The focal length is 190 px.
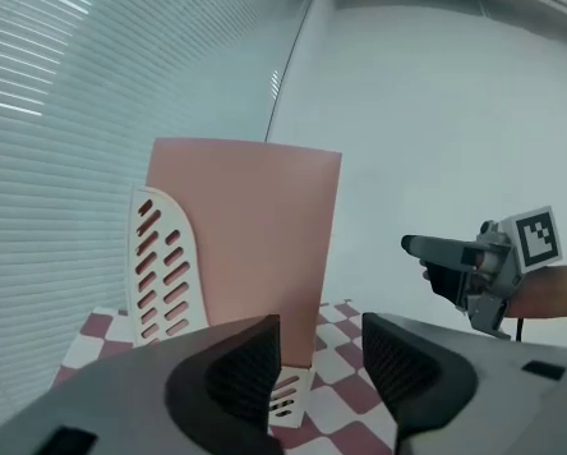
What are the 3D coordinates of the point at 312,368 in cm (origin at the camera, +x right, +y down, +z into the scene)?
(2.8, 17.1, 20.3)

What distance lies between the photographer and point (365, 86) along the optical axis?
80.7 cm

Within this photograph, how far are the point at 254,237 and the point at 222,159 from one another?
0.09 metres

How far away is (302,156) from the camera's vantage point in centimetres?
19.2

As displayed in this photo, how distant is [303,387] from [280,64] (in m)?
1.13

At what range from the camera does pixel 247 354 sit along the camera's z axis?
0.07m

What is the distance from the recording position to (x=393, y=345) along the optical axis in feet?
0.21

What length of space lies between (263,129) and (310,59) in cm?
60.7

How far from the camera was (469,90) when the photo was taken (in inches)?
21.51

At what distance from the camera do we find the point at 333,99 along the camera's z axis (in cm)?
88.5

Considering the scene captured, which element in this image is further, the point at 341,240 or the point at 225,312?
the point at 341,240

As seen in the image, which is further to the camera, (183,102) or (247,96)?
(247,96)

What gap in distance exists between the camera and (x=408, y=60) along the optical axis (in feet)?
2.28

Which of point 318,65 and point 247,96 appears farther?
point 318,65

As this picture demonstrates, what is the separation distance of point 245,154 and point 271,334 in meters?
0.18

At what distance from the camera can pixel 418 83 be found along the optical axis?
0.68 metres

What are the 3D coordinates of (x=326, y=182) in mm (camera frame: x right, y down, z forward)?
(43, -46, 189)
